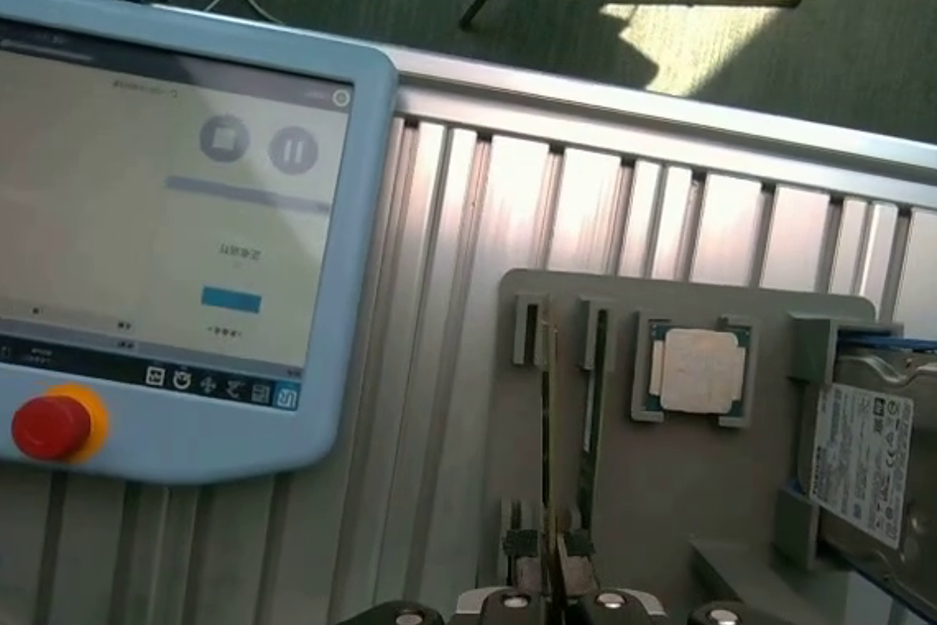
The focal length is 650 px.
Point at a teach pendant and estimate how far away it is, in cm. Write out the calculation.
Location: (153, 232)
Edge pixels: (116, 476), (195, 16)
Size in pixels = sqrt((195 - 116)^2 + (476 - 16)^2) = 467 px
Physical size: about 22.5 cm
Distance from the camera = focal length * physical size / size in pixels = 650 * 22.5 / 467 = 31.3 cm
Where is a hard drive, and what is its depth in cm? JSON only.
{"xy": [909, 482], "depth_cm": 25.5}
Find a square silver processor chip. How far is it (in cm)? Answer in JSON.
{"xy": [701, 372], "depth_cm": 33.7}
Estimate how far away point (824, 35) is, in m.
1.18
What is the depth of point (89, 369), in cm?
30.9
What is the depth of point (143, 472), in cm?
30.5
